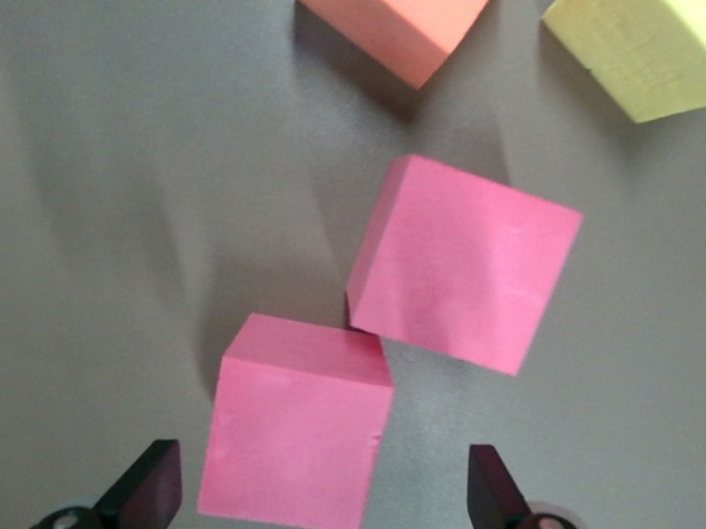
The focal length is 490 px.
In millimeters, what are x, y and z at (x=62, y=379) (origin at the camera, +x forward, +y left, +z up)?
(220, 132, -52)

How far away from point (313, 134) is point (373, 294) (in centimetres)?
8.4

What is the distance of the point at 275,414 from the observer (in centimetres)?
16.6

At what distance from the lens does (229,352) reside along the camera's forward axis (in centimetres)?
16.7

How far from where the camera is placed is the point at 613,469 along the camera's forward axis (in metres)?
0.241

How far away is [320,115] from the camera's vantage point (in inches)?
8.20

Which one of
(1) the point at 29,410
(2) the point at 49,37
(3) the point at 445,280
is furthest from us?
(1) the point at 29,410

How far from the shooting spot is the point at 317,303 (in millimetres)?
221

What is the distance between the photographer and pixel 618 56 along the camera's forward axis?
0.189 meters

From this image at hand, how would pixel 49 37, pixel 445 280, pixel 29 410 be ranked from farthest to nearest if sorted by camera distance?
pixel 29 410, pixel 49 37, pixel 445 280

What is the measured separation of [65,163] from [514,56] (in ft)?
0.637

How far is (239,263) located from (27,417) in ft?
0.404

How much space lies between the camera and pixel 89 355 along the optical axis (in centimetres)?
21.9

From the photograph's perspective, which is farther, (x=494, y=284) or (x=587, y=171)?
(x=587, y=171)

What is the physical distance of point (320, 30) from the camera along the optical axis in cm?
20.3

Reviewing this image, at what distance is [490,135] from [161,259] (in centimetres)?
15.3

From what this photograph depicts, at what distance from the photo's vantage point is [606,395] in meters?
0.235

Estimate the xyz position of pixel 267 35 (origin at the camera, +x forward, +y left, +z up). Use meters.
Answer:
(0.202, 0.035, 0.093)

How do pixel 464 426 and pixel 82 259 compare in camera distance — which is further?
pixel 464 426

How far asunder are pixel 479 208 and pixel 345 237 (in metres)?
0.074

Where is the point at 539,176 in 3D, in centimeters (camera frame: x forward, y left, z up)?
(21.7, -8.3, 3.9)

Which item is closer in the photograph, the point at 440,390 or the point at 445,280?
the point at 445,280

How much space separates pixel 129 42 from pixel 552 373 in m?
0.236
